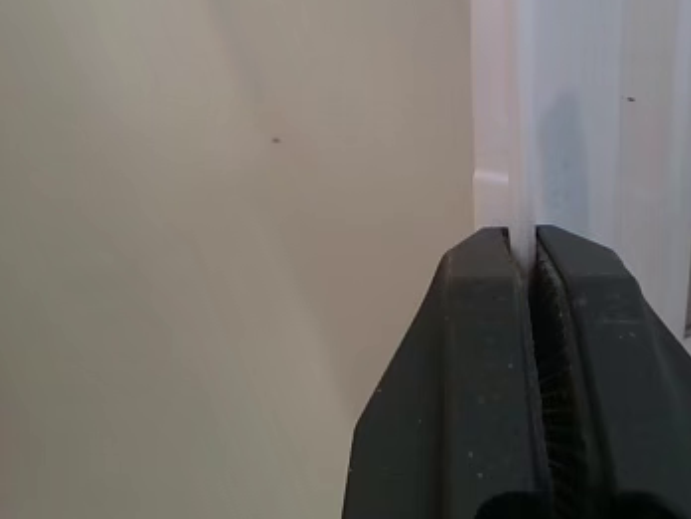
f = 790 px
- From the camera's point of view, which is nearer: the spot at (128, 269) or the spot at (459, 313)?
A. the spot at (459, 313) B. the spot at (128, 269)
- A
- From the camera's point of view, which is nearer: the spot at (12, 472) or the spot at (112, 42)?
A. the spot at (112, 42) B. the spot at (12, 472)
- B
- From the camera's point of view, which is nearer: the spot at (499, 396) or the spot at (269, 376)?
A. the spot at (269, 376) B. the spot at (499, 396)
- B
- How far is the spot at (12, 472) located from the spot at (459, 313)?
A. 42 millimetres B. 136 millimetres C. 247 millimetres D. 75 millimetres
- D
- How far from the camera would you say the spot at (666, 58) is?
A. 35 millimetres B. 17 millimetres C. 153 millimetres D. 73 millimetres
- C
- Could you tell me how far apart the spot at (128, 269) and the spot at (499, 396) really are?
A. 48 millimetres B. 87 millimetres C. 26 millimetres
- B
